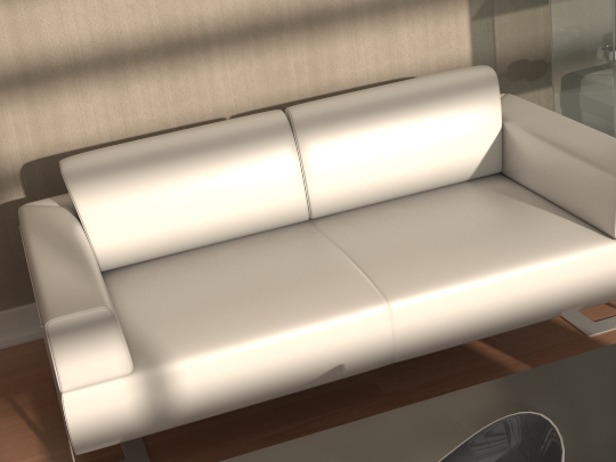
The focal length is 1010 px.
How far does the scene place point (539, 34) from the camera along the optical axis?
3872 mm

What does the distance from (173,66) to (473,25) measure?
1.14 meters

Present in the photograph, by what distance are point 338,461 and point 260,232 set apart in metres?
1.09

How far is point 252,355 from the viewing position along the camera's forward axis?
8.63ft

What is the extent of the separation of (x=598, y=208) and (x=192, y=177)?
1.19m

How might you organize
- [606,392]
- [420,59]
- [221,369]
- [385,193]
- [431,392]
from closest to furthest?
[606,392]
[221,369]
[431,392]
[385,193]
[420,59]

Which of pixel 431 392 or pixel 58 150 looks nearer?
pixel 431 392

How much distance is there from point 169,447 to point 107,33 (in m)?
1.37

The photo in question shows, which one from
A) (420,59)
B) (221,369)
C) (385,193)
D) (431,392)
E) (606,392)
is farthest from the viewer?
(420,59)

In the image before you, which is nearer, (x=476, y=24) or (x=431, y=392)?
(x=431, y=392)

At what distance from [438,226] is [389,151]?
0.34 m

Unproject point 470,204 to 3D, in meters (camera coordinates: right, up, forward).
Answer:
(0.51, 0.08, 3.20)

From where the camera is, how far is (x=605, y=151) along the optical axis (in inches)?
118

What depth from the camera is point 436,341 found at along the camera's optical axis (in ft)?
9.22

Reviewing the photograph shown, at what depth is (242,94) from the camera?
3552 mm

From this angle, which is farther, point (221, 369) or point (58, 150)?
point (58, 150)

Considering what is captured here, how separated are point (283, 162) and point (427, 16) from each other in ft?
3.03

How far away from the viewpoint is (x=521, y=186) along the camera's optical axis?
333cm

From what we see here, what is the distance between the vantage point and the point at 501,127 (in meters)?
3.38

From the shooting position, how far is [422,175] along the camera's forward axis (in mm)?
3322

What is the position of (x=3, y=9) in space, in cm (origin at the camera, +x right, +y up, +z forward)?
(-98, 71, 317)

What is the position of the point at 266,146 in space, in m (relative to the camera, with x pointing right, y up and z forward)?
(-0.13, 0.26, 3.15)

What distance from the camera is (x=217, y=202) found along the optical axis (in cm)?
312
